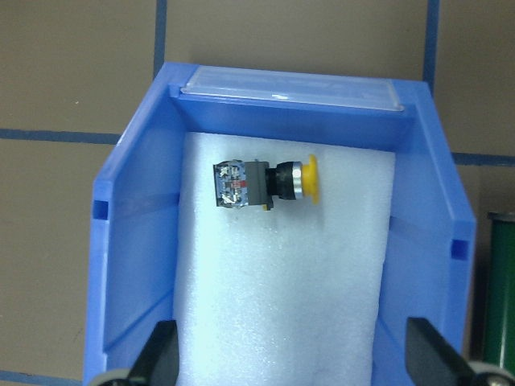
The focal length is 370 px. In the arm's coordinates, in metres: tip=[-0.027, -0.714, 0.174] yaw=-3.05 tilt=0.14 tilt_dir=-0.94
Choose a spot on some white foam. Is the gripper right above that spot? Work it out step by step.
White foam: pixel (278, 285)
Where the gripper would land: (289, 265)
Gap right in the picture ≈ -0.010 m
Gap up in the picture ≈ -0.015 m
Picture right, in the arm's axes = (cos(yaw), sin(yaw)) = (cos(-3.05), sin(-3.05)) = (-0.996, -0.091)
Picture up, in the arm's axes = (-sin(yaw), cos(yaw)) = (0.091, -0.996)
Move = gap right × picture right + gap up × picture up = -0.010 × (-0.996, -0.091) + (-0.015) × (0.091, -0.996) = (0.009, 0.016) m
Target = tip + move = (-0.027, -0.714) + (0.009, 0.016) = (-0.018, -0.698) m
Distance to move = √(0.009² + 0.016²) = 0.018 m
Lined up (within 0.02 m)? 0.018 < 0.02, so yes
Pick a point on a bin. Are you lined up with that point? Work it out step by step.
Bin: pixel (378, 114)
Where the gripper would land: (289, 265)
Gap right in the picture ≈ 0.065 m
Gap up in the picture ≈ 0.114 m
Picture right, in the arm's axes = (cos(yaw), sin(yaw)) = (cos(-3.05), sin(-3.05)) = (-0.996, -0.091)
Picture up, in the arm's axes = (-sin(yaw), cos(yaw)) = (0.091, -0.996)
Move = gap right × picture right + gap up × picture up = 0.065 × (-0.996, -0.091) + 0.114 × (0.091, -0.996) = (-0.054, -0.119) m
Target = tip + move = (-0.027, -0.714) + (-0.054, -0.119) = (-0.081, -0.833) m
Distance to move = √((-0.054)² + (-0.119)²) = 0.131 m
Lined up (within 0.02 m)? 0.131 ≥ 0.02, so no
